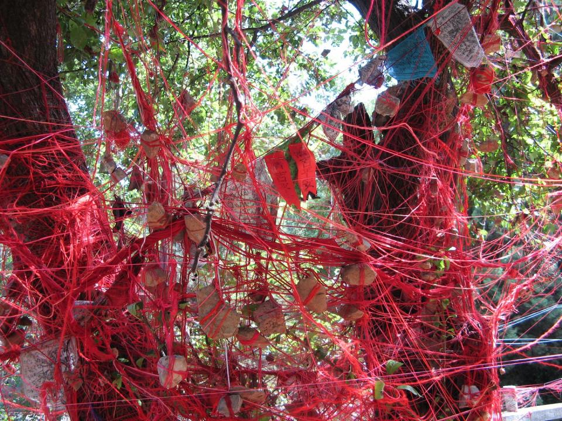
depth to the red ribbon at (282, 177): 2.20 meters
3D dist the point at (126, 277) to the white paper card at (251, 202): 0.48 meters
distance from camera to the white paper card at (251, 202): 2.38 meters
line length the blue paper tag at (411, 58) to the hanging paper charm at (458, 34): 0.19 meters
the hanging paper charm at (458, 34) camera range: 2.47 meters
estimated depth of the point at (126, 277): 2.30 meters
lens-to-red paper tag at (304, 168) distance: 2.24 meters
